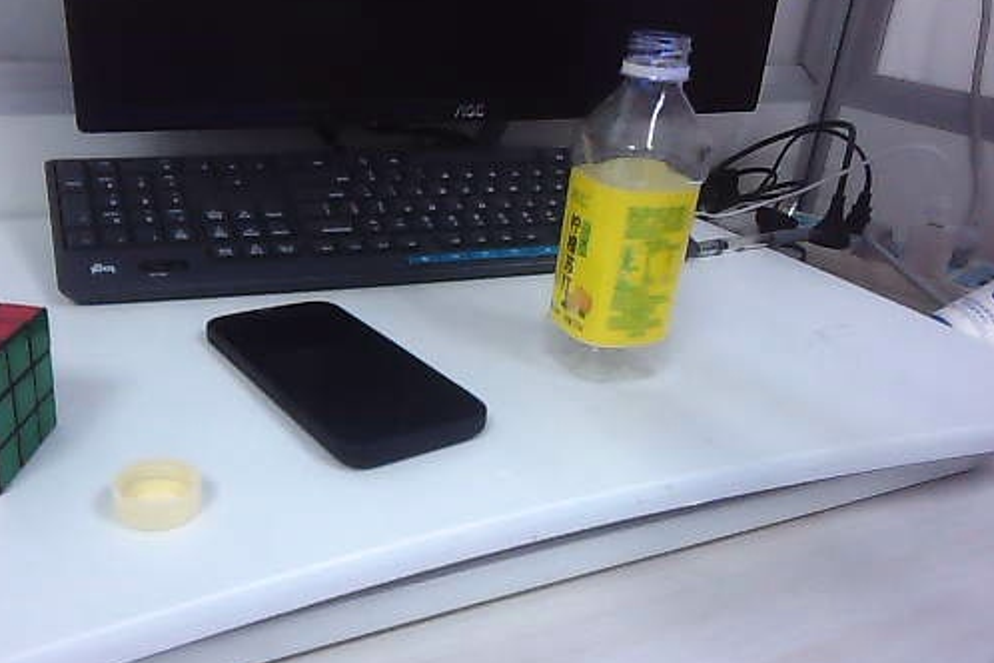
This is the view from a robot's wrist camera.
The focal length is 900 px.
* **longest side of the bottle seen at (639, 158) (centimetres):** 15.4
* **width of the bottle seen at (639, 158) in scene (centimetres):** 6.1
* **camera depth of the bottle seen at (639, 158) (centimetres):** 43.2
